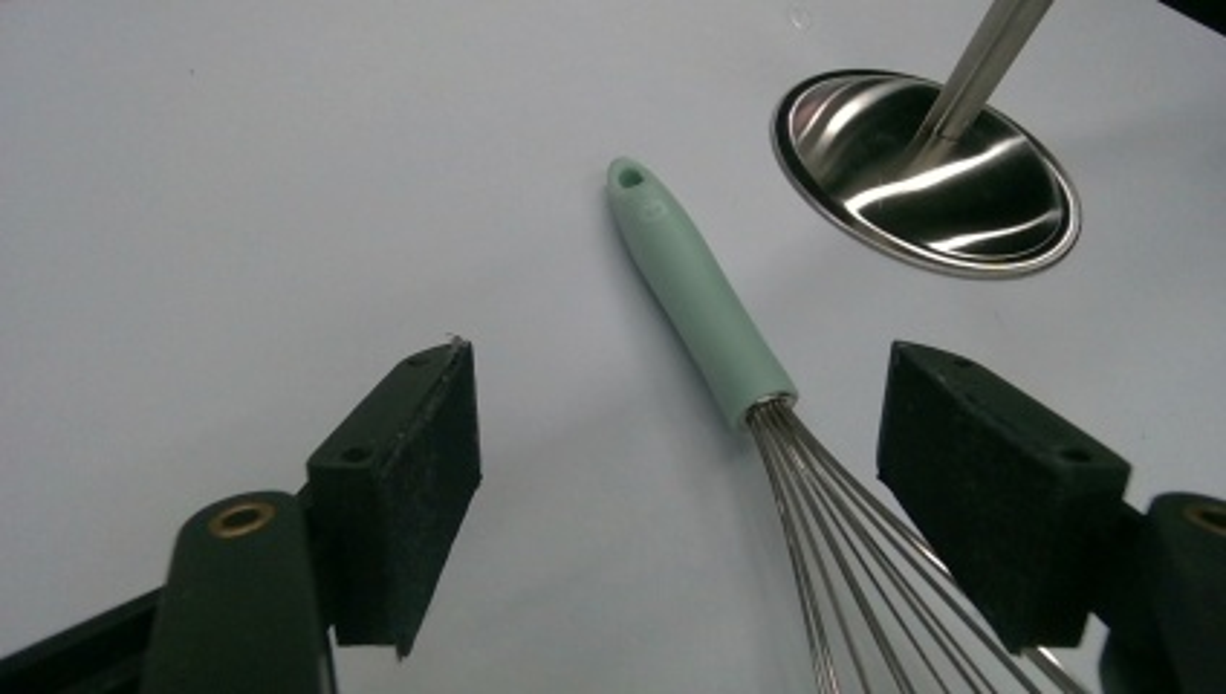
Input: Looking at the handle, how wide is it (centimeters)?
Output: 2.4 cm.
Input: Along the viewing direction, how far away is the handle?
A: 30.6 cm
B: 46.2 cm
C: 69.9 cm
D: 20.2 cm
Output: D
